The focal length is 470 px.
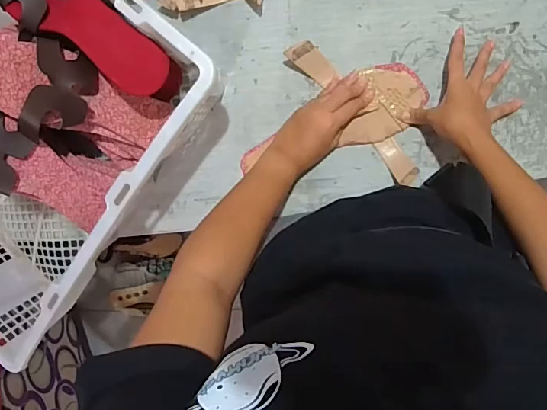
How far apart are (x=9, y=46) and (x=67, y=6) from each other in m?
0.08

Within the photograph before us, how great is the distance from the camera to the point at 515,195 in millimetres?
379

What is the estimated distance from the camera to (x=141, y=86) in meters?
0.44

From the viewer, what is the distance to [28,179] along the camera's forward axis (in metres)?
0.49

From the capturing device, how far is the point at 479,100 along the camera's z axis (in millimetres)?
485

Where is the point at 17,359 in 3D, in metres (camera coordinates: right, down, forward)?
(-0.324, 0.209, 0.514)

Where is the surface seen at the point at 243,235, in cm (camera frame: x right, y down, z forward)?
(-2.7, 2.8, 43.0)

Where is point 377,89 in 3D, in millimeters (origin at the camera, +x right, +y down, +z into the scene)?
(124, -136, 539)

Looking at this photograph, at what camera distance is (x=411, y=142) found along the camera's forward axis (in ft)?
1.81

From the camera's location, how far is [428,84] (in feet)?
1.76

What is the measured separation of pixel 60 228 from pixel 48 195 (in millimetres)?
155

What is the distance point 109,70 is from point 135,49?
3.4cm

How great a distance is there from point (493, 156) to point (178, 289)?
0.31 metres

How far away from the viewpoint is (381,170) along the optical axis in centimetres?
55.8

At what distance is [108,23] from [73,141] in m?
0.21

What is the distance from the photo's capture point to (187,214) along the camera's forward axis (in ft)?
2.00

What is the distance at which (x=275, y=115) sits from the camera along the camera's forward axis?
0.57 metres

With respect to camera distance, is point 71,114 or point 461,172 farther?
point 71,114

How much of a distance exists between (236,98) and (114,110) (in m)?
0.16
